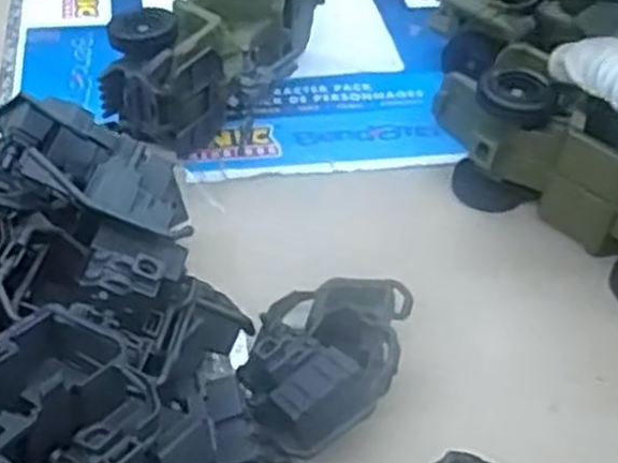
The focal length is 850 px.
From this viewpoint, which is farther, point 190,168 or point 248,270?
point 190,168

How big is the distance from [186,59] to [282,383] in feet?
0.73

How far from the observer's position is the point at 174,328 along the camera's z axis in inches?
13.66

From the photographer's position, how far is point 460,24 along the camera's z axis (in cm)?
62.4

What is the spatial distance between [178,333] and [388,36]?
0.40 meters

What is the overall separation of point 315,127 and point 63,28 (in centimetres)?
23.0

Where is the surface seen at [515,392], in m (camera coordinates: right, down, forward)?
(0.107, 0.084, 0.458)

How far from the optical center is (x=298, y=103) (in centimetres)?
61.0

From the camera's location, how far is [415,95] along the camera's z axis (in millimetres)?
621

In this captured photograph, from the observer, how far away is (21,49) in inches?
25.08

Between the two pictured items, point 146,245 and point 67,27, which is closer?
point 146,245

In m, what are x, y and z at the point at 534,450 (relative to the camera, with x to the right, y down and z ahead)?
(0.110, 0.108, 0.434)

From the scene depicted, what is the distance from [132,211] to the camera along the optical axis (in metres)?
0.34

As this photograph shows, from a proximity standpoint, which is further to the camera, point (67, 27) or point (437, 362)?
point (67, 27)

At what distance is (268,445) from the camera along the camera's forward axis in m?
0.37

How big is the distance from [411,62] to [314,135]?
11.6 centimetres

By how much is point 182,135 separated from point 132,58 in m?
0.06

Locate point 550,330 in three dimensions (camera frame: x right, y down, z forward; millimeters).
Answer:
(132, 54, 482)

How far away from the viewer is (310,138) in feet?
1.91

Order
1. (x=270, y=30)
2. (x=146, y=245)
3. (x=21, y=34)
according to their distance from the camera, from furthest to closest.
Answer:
(x=21, y=34)
(x=270, y=30)
(x=146, y=245)

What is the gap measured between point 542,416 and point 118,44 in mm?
325

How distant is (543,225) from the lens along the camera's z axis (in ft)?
1.73

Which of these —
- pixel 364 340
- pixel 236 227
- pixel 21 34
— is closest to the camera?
pixel 364 340
